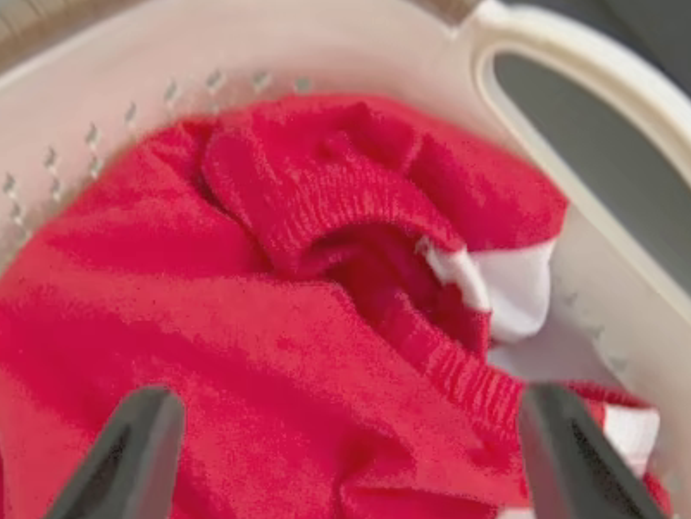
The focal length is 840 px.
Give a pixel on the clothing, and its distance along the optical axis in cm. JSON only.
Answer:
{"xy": [293, 325], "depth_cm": 20.0}

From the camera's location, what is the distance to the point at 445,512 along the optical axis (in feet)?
0.632

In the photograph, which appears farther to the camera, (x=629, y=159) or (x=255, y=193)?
(x=629, y=159)

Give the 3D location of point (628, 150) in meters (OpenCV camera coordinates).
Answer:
(0.135, -0.051, 0.408)

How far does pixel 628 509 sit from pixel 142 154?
0.566 ft

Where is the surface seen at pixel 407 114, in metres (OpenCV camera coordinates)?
(0.017, -0.037, 0.225)

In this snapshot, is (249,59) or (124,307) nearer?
(124,307)

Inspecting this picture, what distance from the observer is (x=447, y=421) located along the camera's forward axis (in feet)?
0.652

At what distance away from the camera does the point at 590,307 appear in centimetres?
24.5

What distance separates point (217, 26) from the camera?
22.4cm

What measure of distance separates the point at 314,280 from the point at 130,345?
4.8 cm

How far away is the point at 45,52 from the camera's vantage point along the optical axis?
19.3 cm

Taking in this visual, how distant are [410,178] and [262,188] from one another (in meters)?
0.040

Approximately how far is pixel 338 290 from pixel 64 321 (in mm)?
67

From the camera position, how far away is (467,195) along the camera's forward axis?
22.4cm

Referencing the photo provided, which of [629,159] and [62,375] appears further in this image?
[629,159]

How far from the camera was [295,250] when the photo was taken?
21.0 cm

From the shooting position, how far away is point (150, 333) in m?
0.199
